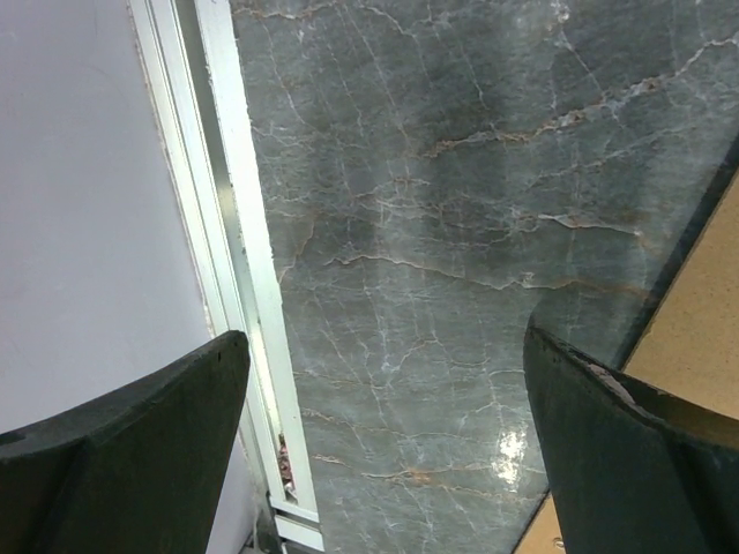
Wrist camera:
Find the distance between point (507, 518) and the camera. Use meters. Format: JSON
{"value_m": 0.193}
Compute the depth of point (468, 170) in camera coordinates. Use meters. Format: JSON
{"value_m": 0.131}
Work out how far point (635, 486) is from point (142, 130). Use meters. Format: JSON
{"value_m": 0.224}
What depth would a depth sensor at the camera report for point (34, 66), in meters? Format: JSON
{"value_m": 0.176}
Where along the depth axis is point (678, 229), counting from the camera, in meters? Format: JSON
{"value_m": 0.117}
